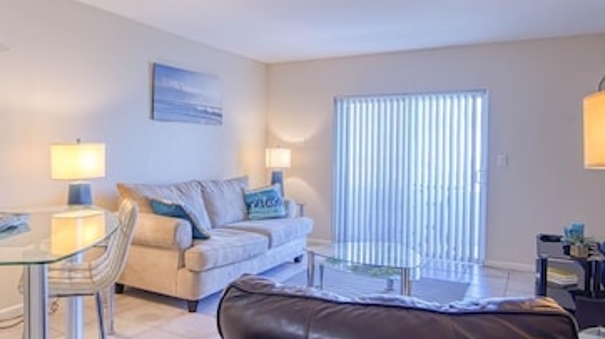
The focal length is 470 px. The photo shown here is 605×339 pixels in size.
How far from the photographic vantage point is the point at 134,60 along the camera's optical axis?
4.20 metres

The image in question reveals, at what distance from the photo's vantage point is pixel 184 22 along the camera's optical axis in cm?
426

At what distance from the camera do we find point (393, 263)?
3.39 meters

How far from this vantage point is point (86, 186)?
3370 mm

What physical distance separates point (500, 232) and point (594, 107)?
160 inches

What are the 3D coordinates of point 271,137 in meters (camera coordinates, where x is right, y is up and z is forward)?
(-0.45, 0.44, 6.48)

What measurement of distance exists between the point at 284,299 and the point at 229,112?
15.5 feet

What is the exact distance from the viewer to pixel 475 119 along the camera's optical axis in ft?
17.6

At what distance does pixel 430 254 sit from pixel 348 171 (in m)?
1.35

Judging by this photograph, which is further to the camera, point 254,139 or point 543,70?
point 254,139

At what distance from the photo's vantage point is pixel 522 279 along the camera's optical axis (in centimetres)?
485

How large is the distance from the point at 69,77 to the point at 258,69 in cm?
302

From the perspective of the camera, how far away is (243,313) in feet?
3.66

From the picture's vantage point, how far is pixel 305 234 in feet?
17.2

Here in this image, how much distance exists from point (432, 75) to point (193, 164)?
113 inches

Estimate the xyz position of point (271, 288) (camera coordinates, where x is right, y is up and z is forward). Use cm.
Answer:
(-8, -29, 116)

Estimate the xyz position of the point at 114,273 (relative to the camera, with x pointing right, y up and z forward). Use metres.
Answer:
(-0.88, -0.48, 2.13)

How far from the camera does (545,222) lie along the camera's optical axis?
16.9ft

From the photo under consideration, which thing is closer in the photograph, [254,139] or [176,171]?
[176,171]

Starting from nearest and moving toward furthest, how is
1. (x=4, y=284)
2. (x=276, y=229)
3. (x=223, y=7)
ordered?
(x=4, y=284), (x=223, y=7), (x=276, y=229)

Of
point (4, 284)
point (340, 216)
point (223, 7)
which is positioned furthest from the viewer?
point (340, 216)

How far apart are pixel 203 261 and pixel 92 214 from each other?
3.33 feet

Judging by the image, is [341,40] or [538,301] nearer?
[538,301]
